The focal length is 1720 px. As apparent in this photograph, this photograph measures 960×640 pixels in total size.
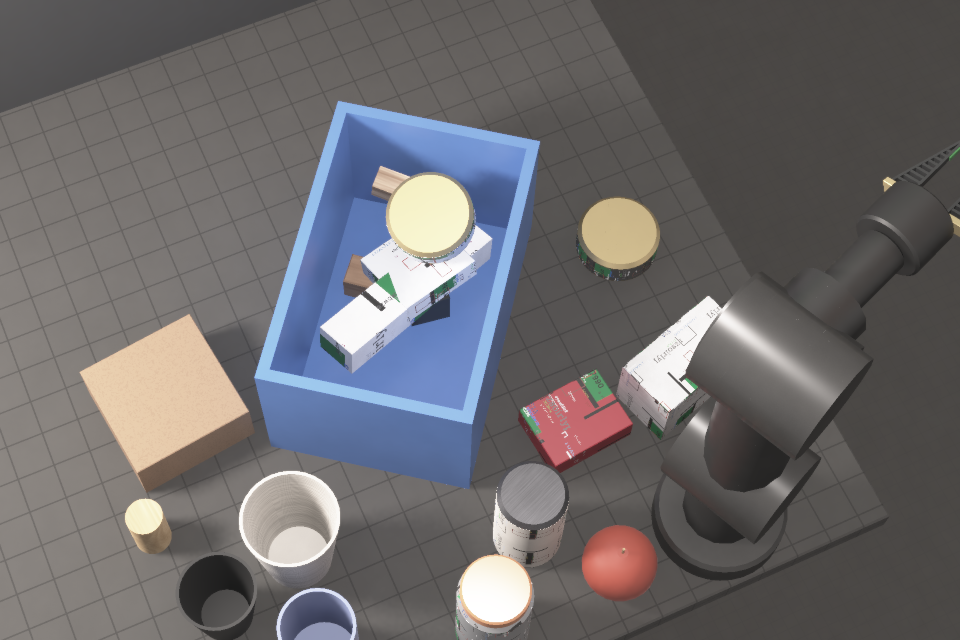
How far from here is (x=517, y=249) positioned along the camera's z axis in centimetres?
165.6

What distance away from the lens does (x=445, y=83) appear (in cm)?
188.3

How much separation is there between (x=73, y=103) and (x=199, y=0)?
178 mm

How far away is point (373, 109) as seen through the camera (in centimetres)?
166.8

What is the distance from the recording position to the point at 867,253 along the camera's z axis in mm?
1448

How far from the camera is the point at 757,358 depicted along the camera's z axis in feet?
4.198

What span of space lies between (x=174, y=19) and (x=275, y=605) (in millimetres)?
644

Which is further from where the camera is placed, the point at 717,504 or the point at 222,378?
the point at 222,378

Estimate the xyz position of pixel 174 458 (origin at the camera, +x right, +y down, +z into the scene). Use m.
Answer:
(-0.291, 0.132, 1.645)

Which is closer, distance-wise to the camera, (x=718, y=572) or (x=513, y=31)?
(x=718, y=572)

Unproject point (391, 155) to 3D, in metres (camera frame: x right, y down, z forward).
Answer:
(-0.088, -0.164, 1.721)

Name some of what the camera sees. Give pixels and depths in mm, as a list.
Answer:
- cup [291, 527]: 1659 mm

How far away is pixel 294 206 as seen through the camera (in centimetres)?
181.4

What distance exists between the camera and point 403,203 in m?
1.658

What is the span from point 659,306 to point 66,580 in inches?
25.51

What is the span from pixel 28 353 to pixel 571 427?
21.70 inches

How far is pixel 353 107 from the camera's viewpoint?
166.8 centimetres

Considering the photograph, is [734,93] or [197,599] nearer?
[197,599]
